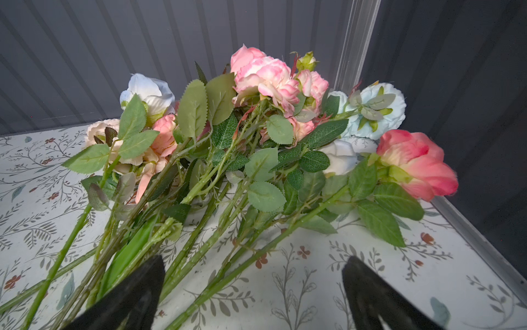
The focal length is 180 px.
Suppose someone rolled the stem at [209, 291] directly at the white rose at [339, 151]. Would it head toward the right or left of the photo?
right
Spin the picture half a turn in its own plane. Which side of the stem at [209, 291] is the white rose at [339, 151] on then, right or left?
left
